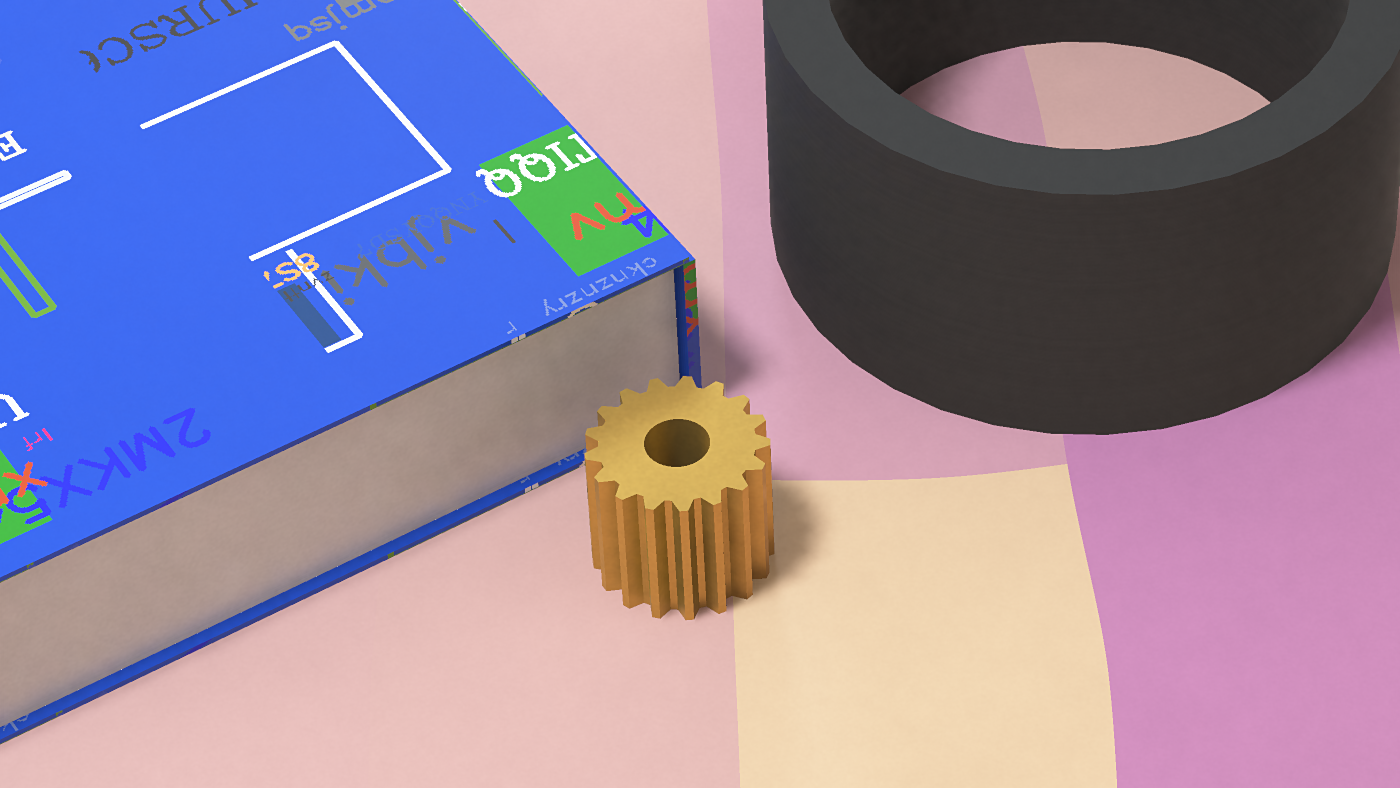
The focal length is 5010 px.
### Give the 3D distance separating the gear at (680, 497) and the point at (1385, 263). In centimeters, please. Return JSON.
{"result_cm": 12.2}

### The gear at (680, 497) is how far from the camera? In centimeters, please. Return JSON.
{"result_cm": 68.9}

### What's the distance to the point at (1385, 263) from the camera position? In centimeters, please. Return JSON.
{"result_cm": 74.3}

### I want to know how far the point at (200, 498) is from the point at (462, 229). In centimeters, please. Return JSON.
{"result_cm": 5.8}

